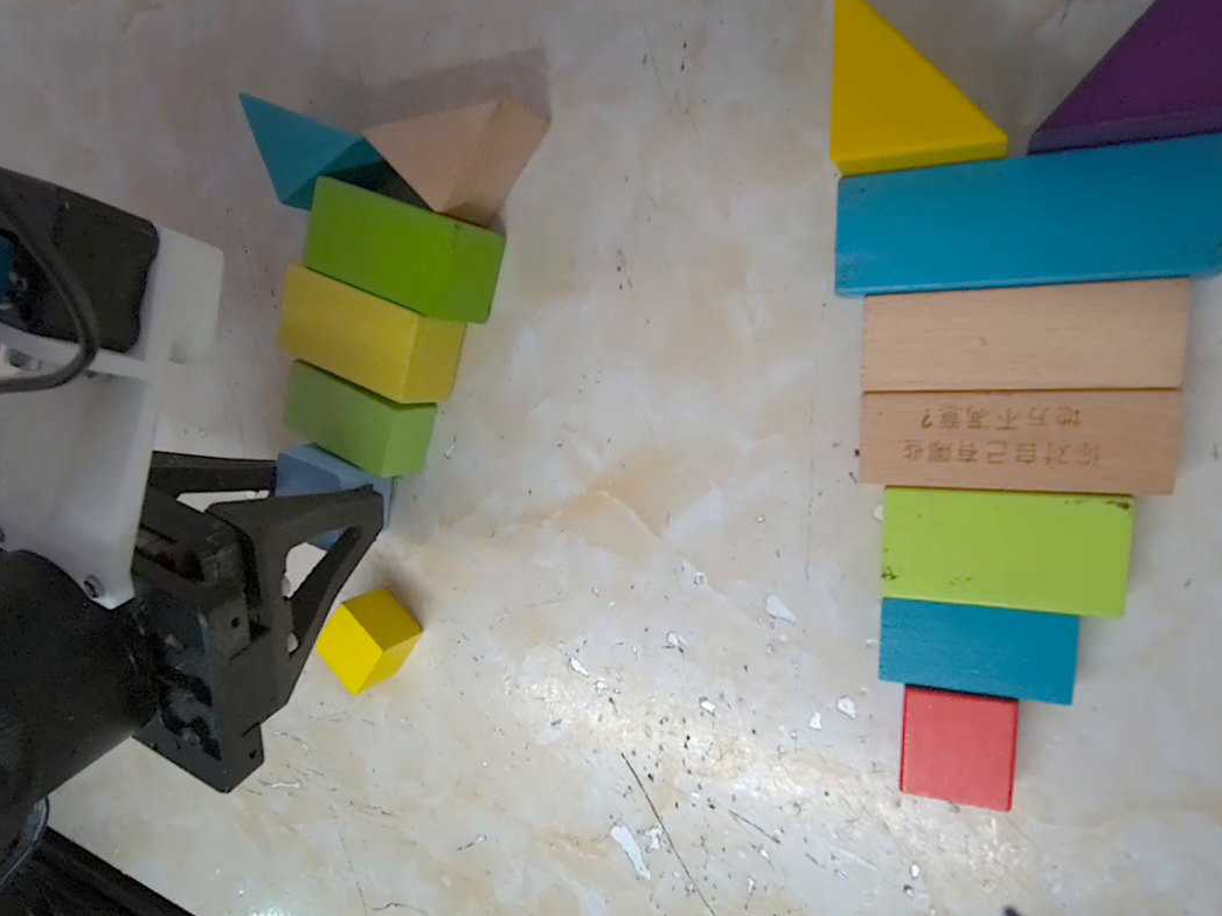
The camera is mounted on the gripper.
(1) Would you say the short teal bar at [977, 649] is wider than 50 mm?
[A] Yes
[B] No
Solution: [B]
(2) Taking depth into account, what's the distance between the long teal bar at [1035, 212] and the loose yellow cube at [368, 640]?
[A] 250 mm
[B] 380 mm
[C] 577 mm
Solution: [A]
(3) closest to cam between the shorter column at [368, 337] and the yellow wedge at [895, 90]?
[A] the yellow wedge
[B] the shorter column
Solution: [A]
(4) Depth reading at the red cube at [958, 746]?
[A] 225 mm
[B] 370 mm
Solution: [A]
